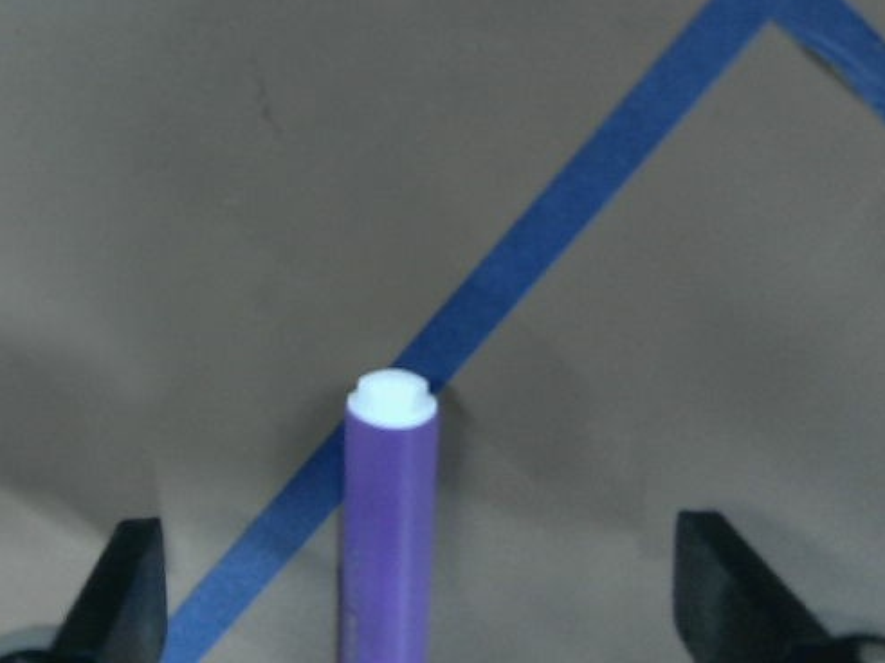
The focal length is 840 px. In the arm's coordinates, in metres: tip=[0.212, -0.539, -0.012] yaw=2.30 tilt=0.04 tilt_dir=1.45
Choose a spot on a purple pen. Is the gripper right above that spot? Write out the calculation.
Purple pen: pixel (393, 521)
Going straight down, the gripper lands at: (414, 533)
Error right in the image ≈ -0.005 m
Error up in the image ≈ 0.011 m
Image right, in the arm's axes = (cos(yaw), sin(yaw)) = (cos(2.30), sin(2.30)) = (-0.666, 0.746)
Image up, in the arm's axes = (-sin(yaw), cos(yaw)) = (-0.746, -0.666)
Move = error right * image right + error up * image up = -0.005 * (-0.666, 0.746) + 0.011 * (-0.746, -0.666) = (-0.005, -0.011) m
Goal = tip + move = (0.212, -0.539) + (-0.005, -0.011) = (0.207, -0.550) m
Distance to move = sqrt((-0.005)^2 + (-0.011)^2) = 0.012 m
Lined up (within 0.02 m)? 0.012 < 0.02, so yes
